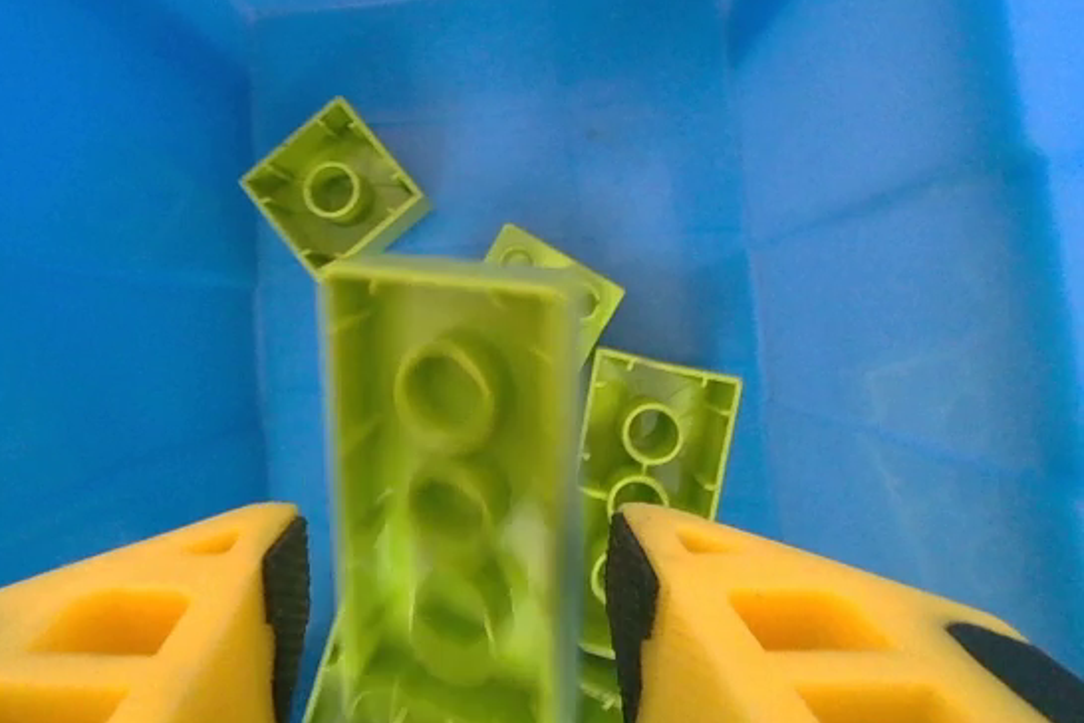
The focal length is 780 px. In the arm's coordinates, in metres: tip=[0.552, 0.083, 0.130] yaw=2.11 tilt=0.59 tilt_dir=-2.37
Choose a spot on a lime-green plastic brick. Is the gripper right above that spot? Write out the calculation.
Lime-green plastic brick: at (332, 189)
Where the gripper would land: (471, 520)
Error right in the image ~ -0.043 m
Error up in the image ~ 0.059 m
Image right, in the arm's axes = (cos(yaw), sin(yaw)) = (cos(2.11), sin(2.11)) = (-0.513, 0.858)
Image up, in the arm's axes = (-sin(yaw), cos(yaw)) = (-0.858, -0.513)
Move = error right * image right + error up * image up = -0.043 * (-0.513, 0.858) + 0.059 * (-0.858, -0.513) = (-0.029, -0.067) m
Goal = tip + move = (0.552, 0.083) + (-0.029, -0.067) = (0.523, 0.016) m
Length of the move = sqrt((-0.029)**2 + (-0.067)**2) = 0.073 m
Lined up (within 0.02 m)? 0.073 >= 0.02, so no
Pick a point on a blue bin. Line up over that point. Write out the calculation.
Blue bin: at (733, 34)
Where the gripper would land: (471, 520)
Error right in the image ~ 0.054 m
Error up in the image ~ 0.098 m
Image right, in the arm's axes = (cos(yaw), sin(yaw)) = (cos(2.11), sin(2.11)) = (-0.513, 0.858)
Image up, in the arm's axes = (-sin(yaw), cos(yaw)) = (-0.858, -0.513)
Move = error right * image right + error up * image up = 0.054 * (-0.513, 0.858) + 0.098 * (-0.858, -0.513) = (-0.112, -0.004) m
Goal = tip + move = (0.552, 0.083) + (-0.112, -0.004) = (0.440, 0.079) m
Length of the move = sqrt((-0.112)**2 + (-0.004)**2) = 0.112 m
Lined up before the move (within 0.02 m)? 0.112 >= 0.02, so no
